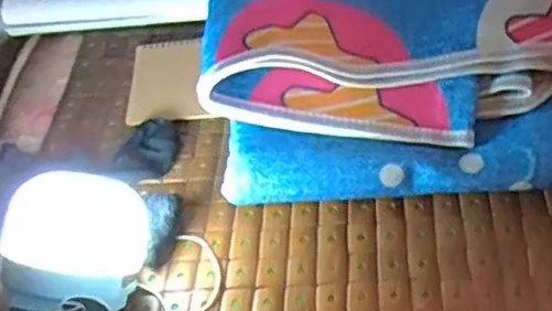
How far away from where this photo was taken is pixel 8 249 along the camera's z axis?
0.657m

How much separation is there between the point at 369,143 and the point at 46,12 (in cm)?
58.7

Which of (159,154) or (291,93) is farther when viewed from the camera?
(159,154)

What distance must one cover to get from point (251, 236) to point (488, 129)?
0.941 feet

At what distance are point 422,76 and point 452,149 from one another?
90 millimetres

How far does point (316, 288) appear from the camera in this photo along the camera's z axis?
696 mm

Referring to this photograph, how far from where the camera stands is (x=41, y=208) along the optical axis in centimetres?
67.3

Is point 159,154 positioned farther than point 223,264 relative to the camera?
Yes

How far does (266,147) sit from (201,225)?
117 mm

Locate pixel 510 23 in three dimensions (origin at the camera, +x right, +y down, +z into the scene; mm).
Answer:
(265, -150, 746)

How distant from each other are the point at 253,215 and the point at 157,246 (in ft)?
0.359

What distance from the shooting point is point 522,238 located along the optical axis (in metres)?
0.704

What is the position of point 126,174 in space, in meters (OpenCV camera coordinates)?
(-0.174, 0.023, 0.828)

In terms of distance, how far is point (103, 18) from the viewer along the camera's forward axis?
41.60 inches

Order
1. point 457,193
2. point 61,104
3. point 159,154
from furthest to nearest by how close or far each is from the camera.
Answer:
point 61,104
point 159,154
point 457,193

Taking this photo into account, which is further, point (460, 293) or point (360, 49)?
point (360, 49)

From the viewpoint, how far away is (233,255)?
743 millimetres

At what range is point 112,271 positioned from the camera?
0.680 metres

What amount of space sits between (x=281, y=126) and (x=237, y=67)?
0.082m

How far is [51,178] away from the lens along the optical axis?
678 millimetres

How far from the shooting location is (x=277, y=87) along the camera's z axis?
771 millimetres

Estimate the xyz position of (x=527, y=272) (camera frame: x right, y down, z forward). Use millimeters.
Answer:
(261, 122, 677)

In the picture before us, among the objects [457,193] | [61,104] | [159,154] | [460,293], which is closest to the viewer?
[460,293]
